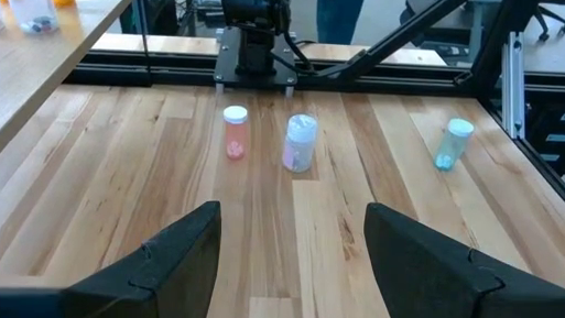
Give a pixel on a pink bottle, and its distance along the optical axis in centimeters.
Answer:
(234, 132), 40.2 centimeters

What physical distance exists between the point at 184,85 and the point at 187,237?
1.658 ft

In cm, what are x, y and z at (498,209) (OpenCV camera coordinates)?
(23.6, 5.6, 39.9)

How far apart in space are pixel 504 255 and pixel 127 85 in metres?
0.531

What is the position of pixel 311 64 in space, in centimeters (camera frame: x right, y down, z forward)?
(4.5, -14.9, 56.4)

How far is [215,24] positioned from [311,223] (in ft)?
7.430

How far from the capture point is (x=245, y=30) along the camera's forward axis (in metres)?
0.505

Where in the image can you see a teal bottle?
(452, 145)

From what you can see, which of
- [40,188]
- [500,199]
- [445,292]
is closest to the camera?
[445,292]

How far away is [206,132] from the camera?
46.3 centimetres

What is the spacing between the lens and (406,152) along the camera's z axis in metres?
0.464

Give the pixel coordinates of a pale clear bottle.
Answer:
(300, 141)

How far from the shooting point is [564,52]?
2735 millimetres

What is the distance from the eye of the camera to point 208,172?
0.407 meters

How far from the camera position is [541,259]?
353 millimetres

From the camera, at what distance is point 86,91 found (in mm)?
515

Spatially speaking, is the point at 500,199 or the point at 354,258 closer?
the point at 354,258

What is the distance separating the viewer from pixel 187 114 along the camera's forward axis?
0.489 m

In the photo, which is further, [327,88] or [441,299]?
[327,88]

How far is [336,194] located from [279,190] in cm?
6.3
